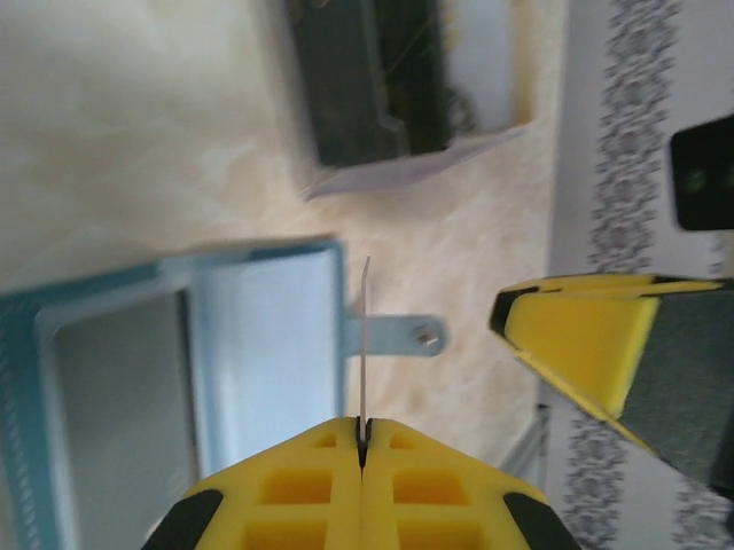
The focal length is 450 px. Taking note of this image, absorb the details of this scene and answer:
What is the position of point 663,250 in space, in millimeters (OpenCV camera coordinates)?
(373, -35, 549)

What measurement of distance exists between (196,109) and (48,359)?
92mm

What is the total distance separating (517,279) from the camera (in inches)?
18.74

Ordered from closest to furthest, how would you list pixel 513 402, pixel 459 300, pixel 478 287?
pixel 459 300 < pixel 478 287 < pixel 513 402

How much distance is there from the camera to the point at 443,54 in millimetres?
173

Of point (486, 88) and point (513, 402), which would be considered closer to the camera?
point (486, 88)

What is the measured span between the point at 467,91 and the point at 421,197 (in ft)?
0.309

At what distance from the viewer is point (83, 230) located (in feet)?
0.428

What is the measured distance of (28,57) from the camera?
0.115 meters

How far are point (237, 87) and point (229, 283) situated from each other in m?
0.074

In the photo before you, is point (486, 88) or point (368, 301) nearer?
point (486, 88)

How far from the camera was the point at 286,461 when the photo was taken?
72mm

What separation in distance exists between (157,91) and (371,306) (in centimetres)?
15.4

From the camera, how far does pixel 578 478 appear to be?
637mm

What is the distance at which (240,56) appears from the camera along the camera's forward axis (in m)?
0.168

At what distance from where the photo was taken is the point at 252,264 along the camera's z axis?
0.182 m

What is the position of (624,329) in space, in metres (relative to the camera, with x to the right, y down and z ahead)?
(0.074, 0.014, 0.125)
